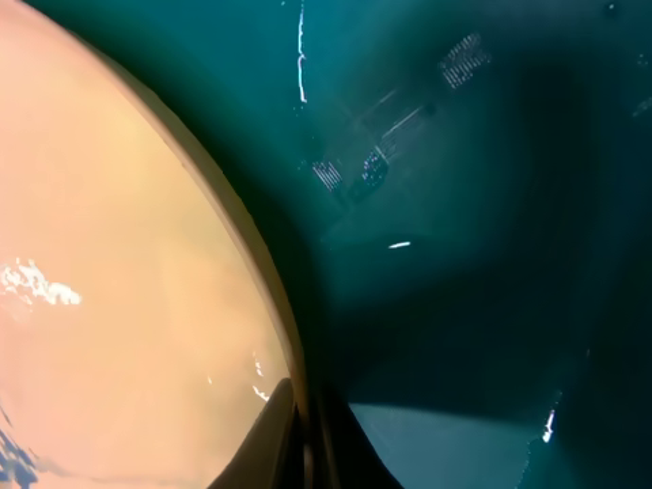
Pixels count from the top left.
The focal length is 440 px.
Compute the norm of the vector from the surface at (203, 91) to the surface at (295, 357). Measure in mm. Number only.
58
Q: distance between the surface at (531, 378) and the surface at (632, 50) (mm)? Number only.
58
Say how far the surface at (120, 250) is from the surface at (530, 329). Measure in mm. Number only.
91
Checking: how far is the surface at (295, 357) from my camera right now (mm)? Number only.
93
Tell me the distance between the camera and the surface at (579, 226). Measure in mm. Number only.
75
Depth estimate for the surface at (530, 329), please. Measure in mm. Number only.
83
